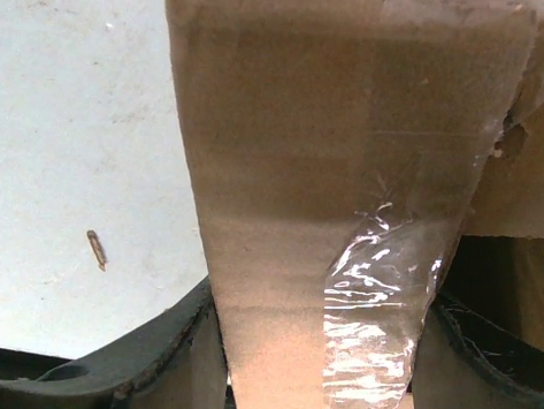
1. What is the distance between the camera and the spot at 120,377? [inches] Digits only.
3
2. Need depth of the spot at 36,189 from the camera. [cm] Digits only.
23
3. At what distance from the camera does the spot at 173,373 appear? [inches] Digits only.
3
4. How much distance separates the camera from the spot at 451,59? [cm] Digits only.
7
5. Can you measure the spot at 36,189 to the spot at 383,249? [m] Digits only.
0.18
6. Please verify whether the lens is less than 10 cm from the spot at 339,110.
Yes.
